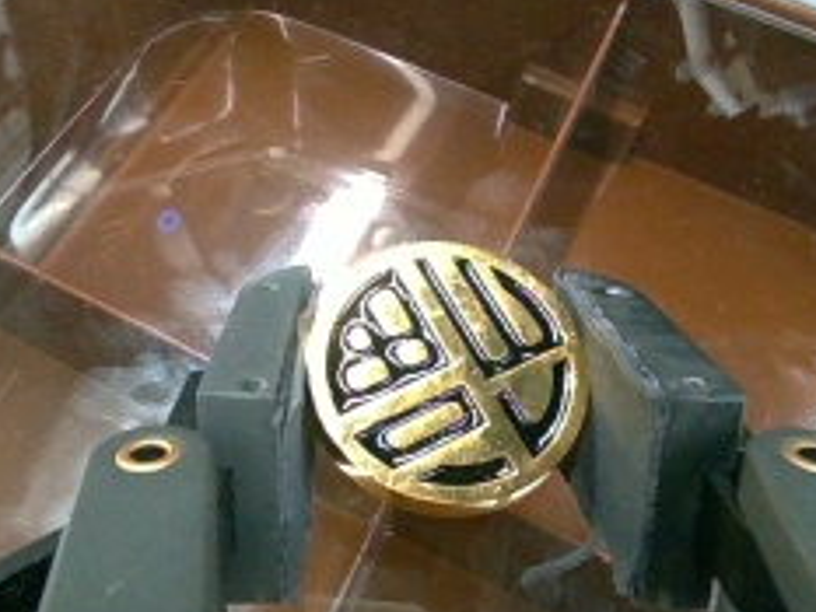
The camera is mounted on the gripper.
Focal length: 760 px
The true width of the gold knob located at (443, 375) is 34 millimeters.
